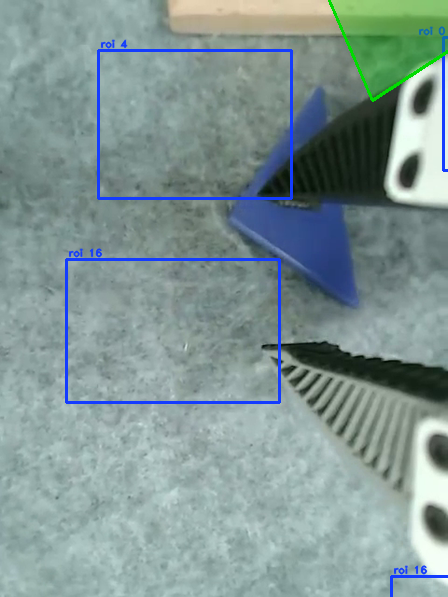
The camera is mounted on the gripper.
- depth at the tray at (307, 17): 13.0 centimetres
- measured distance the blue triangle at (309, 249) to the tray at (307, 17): 7.2 centimetres
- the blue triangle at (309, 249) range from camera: 12.7 centimetres
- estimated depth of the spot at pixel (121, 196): 13.5 centimetres
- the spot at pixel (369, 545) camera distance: 13.3 centimetres
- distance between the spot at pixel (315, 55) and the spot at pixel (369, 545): 15.7 centimetres
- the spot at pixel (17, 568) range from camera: 13.2 centimetres
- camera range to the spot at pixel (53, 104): 13.5 centimetres
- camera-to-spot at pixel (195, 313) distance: 13.4 centimetres
